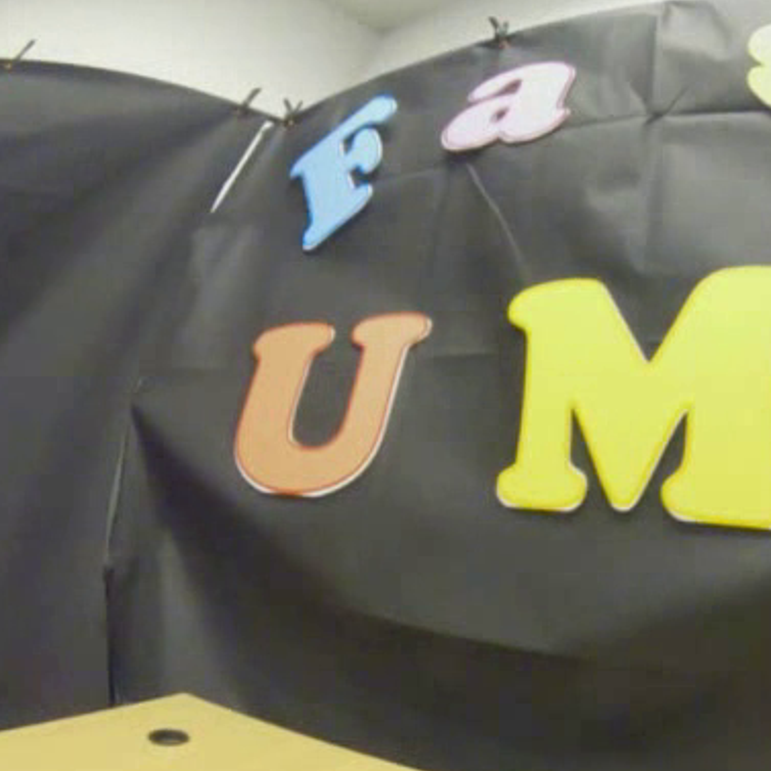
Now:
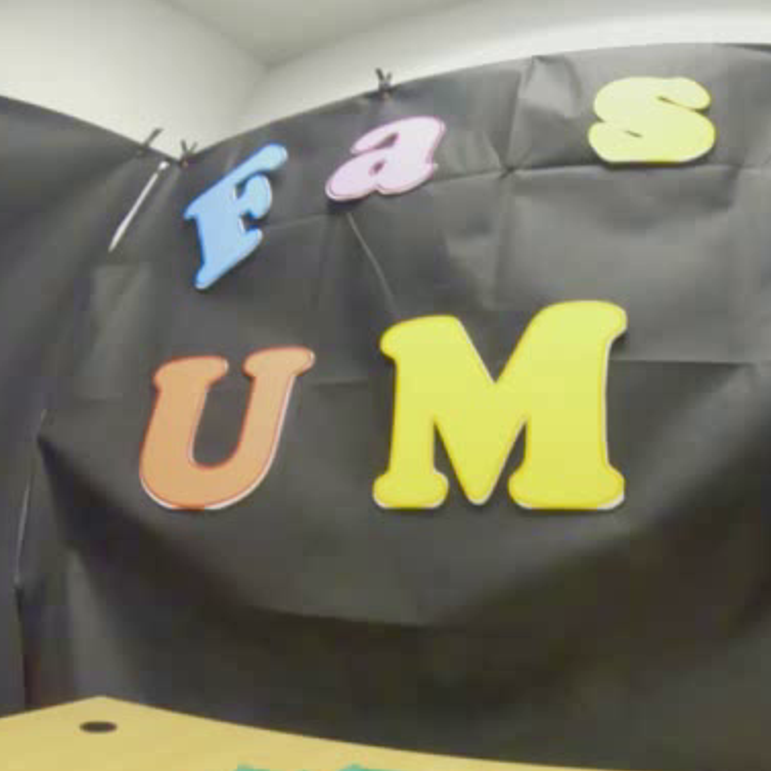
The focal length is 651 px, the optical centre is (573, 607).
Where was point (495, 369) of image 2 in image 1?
[649, 345]
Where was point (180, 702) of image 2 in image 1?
[268, 707]
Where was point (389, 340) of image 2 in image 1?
[519, 306]
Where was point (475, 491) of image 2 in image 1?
[620, 495]
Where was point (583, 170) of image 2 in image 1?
[745, 117]
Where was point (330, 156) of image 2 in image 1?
[445, 106]
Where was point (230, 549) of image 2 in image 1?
[331, 543]
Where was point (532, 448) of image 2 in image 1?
[694, 446]
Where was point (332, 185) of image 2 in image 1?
[448, 134]
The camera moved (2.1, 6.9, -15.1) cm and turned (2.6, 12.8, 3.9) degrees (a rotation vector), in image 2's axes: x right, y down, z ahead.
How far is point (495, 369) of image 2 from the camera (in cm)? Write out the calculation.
Same point in image 1: (649, 345)
Lens distortion: too large to triangulate
Depth by eye: about 81.0 cm
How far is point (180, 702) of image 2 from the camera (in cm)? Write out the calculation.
Same point in image 1: (268, 707)
Lens distortion: too large to triangulate
Depth by eye: about 88.7 cm
